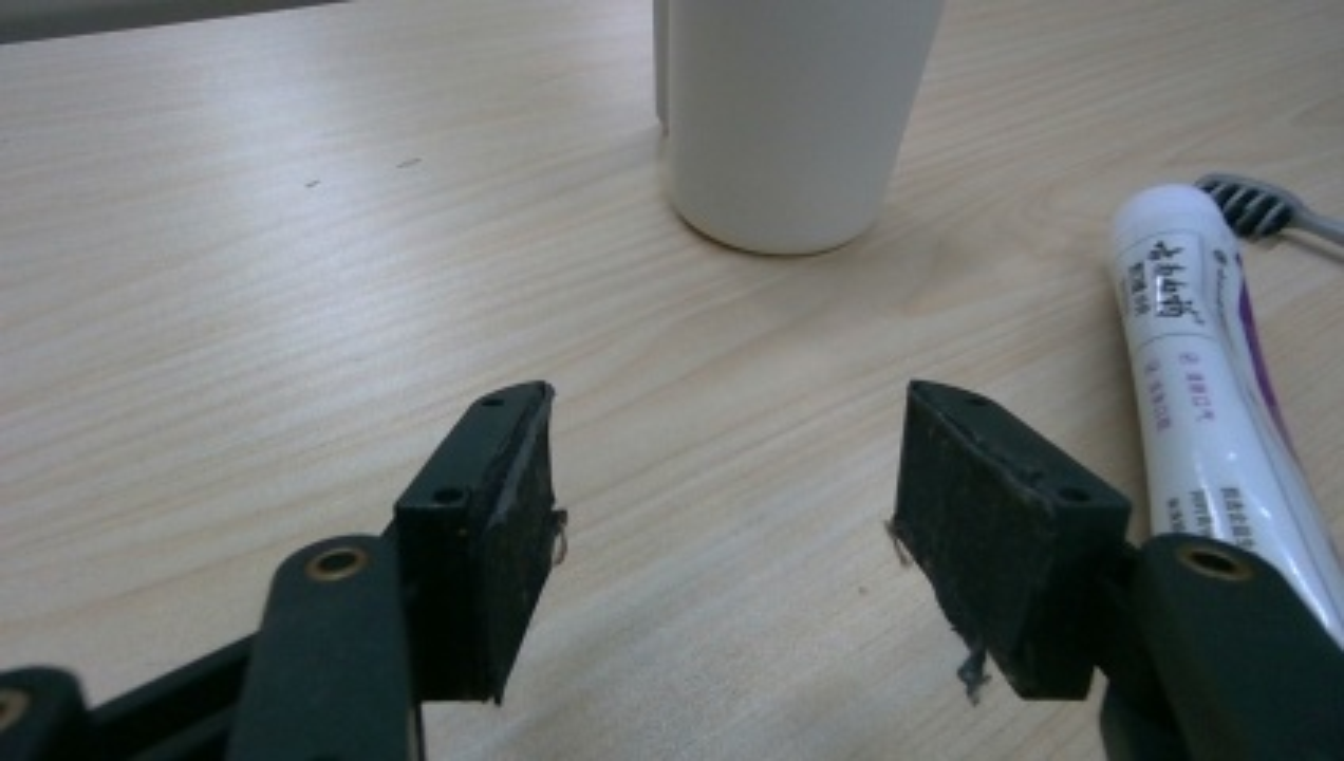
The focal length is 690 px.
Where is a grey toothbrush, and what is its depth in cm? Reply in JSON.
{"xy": [1263, 210], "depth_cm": 22.4}
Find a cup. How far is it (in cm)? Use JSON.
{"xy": [790, 74], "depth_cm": 16.5}
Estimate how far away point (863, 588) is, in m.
0.125
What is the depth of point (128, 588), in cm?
11.7
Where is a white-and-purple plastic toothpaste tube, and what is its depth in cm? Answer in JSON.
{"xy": [1228, 493], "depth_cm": 11.3}
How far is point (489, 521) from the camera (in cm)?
7.1
